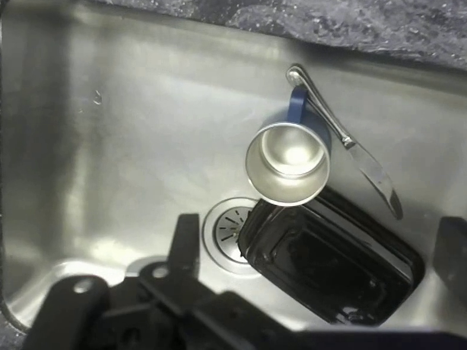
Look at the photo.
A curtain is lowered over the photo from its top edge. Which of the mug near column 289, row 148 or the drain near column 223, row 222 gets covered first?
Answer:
the mug
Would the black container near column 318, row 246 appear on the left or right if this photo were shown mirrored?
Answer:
left
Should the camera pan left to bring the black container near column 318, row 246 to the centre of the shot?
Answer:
no
